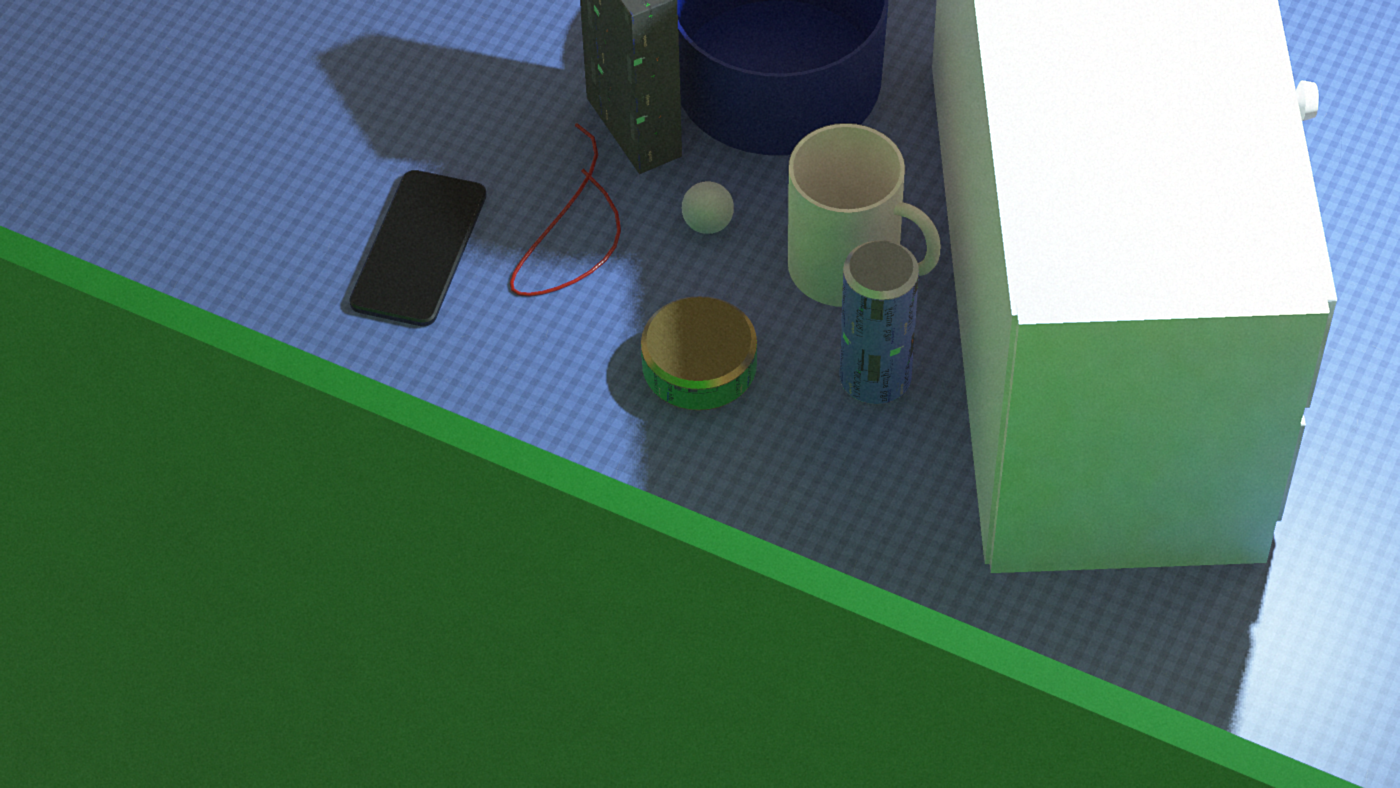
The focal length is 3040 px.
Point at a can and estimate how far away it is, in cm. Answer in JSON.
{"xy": [699, 353], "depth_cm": 221.6}
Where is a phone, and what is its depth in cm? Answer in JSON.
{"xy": [418, 248], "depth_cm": 231.2}
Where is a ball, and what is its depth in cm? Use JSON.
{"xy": [707, 207], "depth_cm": 229.6}
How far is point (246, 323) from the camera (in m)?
2.283
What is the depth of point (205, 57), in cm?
244.2
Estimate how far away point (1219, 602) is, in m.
2.125
